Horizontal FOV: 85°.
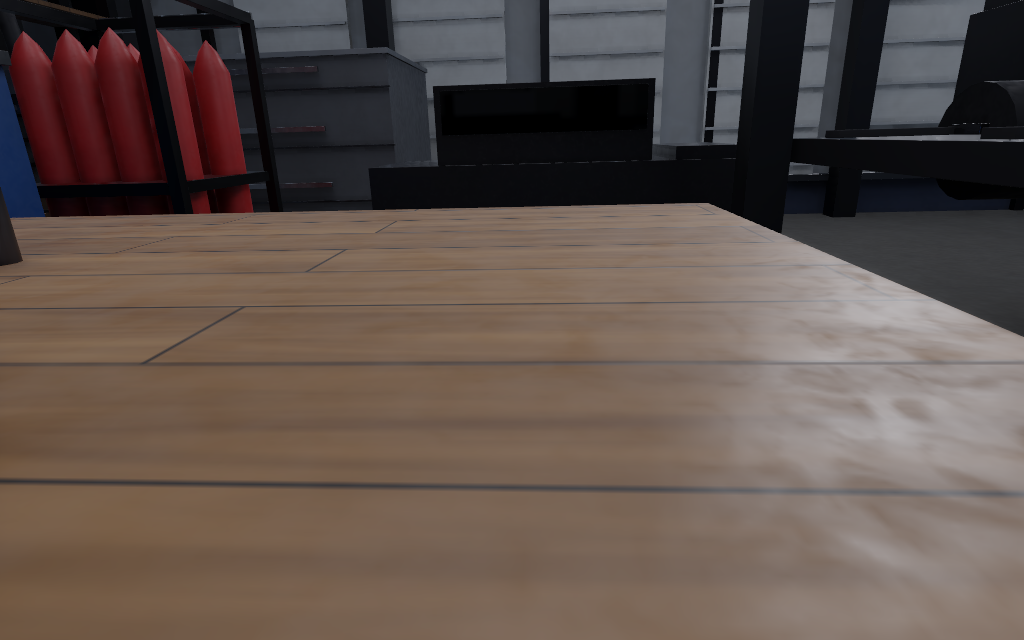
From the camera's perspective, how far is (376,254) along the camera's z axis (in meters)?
0.48

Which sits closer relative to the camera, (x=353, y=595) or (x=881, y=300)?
(x=353, y=595)

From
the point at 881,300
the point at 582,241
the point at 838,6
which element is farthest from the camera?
the point at 838,6

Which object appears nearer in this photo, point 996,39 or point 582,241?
point 582,241

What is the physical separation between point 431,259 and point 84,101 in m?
3.23

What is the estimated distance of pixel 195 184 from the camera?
2.83m

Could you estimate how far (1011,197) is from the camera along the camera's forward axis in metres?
2.16

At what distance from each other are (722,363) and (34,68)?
3.67 metres

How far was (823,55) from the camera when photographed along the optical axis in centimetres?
588.9

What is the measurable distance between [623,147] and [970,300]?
212.9 cm

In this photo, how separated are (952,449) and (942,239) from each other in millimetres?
5889

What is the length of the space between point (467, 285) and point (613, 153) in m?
3.33

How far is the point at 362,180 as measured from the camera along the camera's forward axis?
15.650ft

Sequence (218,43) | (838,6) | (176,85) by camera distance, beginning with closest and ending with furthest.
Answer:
1. (176,85)
2. (838,6)
3. (218,43)

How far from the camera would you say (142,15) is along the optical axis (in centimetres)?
244.6

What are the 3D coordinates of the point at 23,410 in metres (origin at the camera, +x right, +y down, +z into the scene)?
(-0.184, 0.034, 0.212)

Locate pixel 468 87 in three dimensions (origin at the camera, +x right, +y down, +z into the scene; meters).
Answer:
(-0.264, -1.413, 3.406)

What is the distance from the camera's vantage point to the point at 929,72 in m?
5.88

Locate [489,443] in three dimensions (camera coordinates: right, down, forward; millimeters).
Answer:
(-7, 39, 179)

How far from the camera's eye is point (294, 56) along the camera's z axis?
447.8 cm

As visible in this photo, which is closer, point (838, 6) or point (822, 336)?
point (822, 336)

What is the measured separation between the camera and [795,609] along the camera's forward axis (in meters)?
0.11

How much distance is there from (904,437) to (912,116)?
24.662ft
